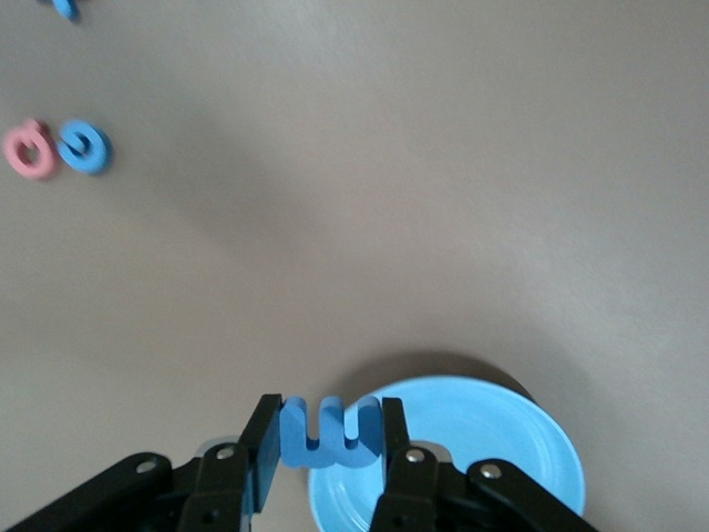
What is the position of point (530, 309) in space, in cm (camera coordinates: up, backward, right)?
(-2.7, -29.6, 11.9)

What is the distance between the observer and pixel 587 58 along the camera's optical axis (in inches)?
9.98

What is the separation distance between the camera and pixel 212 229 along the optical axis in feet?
0.983

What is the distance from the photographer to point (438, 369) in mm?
314

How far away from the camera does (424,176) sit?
27.9 cm

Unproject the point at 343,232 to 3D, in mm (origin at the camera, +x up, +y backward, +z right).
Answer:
(26, -293, -9)

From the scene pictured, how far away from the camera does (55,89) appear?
28.3cm

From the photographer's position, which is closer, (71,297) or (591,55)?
(591,55)

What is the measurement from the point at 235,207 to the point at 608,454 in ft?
1.080

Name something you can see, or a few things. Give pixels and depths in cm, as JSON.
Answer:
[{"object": "blue letter", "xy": [329, 436], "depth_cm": 15.5}, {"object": "pink letter", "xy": [30, 151], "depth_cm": 29.4}]

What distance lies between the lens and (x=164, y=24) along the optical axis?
267 mm

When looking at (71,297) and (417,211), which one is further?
(71,297)

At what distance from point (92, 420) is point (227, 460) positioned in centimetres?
30.9

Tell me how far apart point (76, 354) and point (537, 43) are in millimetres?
393

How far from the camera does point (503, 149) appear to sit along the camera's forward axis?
271 millimetres

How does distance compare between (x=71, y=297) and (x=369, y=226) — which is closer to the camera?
(x=369, y=226)

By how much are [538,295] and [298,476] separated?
0.773 feet

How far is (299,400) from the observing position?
158mm
